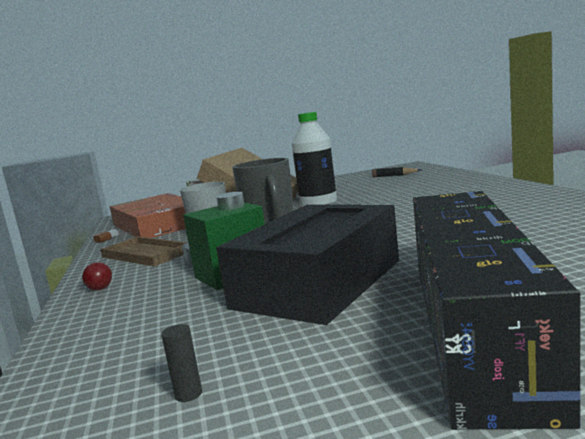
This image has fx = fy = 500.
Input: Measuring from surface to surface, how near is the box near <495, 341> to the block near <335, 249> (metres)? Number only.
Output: 0.030
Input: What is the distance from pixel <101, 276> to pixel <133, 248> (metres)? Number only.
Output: 0.157
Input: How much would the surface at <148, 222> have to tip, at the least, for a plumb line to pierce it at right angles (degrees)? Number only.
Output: 90
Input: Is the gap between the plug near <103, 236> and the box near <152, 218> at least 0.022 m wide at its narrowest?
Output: No.
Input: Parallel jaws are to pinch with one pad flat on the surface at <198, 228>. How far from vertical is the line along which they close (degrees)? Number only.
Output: 90
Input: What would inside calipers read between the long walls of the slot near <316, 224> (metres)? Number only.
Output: 0.044
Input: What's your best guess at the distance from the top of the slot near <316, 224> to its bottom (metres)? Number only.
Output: 0.004
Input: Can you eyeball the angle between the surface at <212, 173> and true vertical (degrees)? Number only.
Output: 0
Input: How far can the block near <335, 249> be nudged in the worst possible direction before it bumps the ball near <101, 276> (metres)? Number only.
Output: 0.166
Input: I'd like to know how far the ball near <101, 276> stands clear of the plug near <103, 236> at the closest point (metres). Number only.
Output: 0.211
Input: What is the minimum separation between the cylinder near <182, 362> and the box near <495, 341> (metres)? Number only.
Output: 0.147
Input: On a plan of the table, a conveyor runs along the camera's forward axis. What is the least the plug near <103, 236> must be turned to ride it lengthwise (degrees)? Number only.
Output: 34
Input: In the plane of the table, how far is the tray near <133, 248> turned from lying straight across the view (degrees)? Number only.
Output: 39
